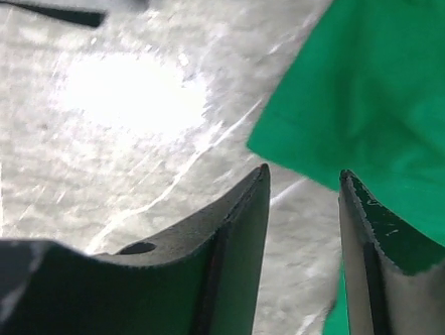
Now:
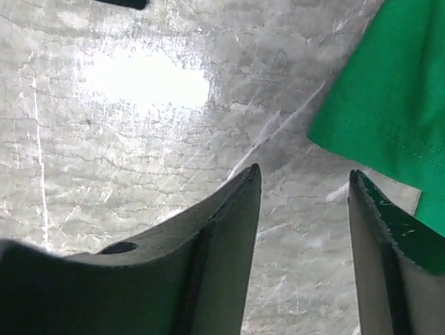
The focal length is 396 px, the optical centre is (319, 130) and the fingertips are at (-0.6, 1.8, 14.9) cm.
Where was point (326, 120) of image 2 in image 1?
[264, 131]
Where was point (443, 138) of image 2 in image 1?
[367, 150]
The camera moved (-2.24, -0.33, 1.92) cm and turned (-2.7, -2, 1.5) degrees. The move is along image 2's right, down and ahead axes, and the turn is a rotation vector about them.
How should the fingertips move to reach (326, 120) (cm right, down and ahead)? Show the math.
Same point in image 1: (264, 131)
Lens distortion: small
Without the rotation = (264, 131) rotated by (2.7, 2, -1.5) degrees = (278, 114)
Parallax in x = 278 - 326 = -48 px
Pixels from centre = 278 - 319 = -41 px
Depth = (focal length · move right - pixels from centre · move ahead) / parallax = (396 · (-2.24) - (-41) · 1.92) / (-48) = (-887.04 - (-78.72)) / (-48) = -808.32 / (-48) = 16.8 cm
Right of the camera = (x - centre x) · depth / focal length = (326 - 319) · 16.8 / 396 = 0.3 cm
Down from the camera = (y - centre y) · depth / focal length = (120 - 130) · 16.8 / 396 = -0.4 cm
Offset = (right, down, depth) - fingertips = (0.3, -0.4, 16.8) - (-0.6, 1.8, 14.9) = (0.9, -2.2, 1.9) cm
Would the fingertips close on that exact spot? no
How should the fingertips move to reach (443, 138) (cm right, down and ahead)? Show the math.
Same point in image 1: (367, 150)
Lens distortion: small
Without the rotation = (367, 150) rotated by (2.7, 2, -1.5) degrees = (381, 130)
Parallax in x = 381 - 443 = -62 px
Pixels from centre = 381 - 319 = 62 px
Depth = (focal length · move right - pixels from centre · move ahead) / parallax = (396 · (-2.24) - 62 · 1.92) / (-62) = (-887.04 - 119.04) / (-62) = -1006.08 / (-62) = 16.2 cm
Right of the camera = (x - centre x) · depth / focal length = (443 - 319) · 16.2 / 396 = 5.1 cm
Down from the camera = (y - centre y) · depth / focal length = (138 - 130) · 16.2 / 396 = 0.3 cm
Offset = (right, down, depth) - fingertips = (5.1, 0.3, 16.2) - (-0.6, 1.8, 14.9) = (5.7, -1.5, 1.3) cm
Would the fingertips close on that exact spot? no
